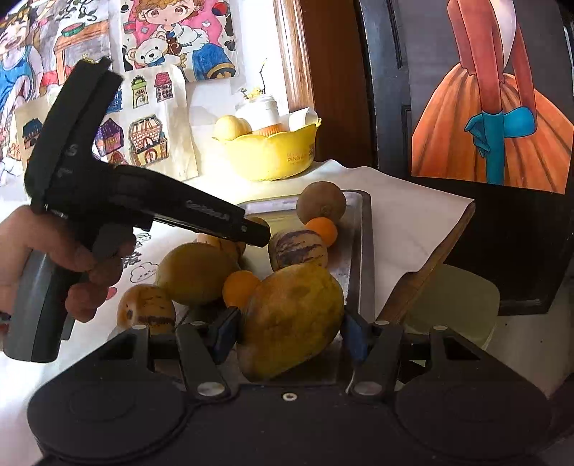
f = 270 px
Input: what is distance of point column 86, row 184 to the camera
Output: 0.104 metres, roughly.
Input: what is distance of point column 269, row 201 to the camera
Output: 0.378 metres, roughly.
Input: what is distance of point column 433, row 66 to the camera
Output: 0.508 metres, roughly.
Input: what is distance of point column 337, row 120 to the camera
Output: 0.577 metres, roughly.
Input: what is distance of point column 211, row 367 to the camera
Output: 0.064 metres, roughly.
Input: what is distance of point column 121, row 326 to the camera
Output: 0.170 metres, roughly.
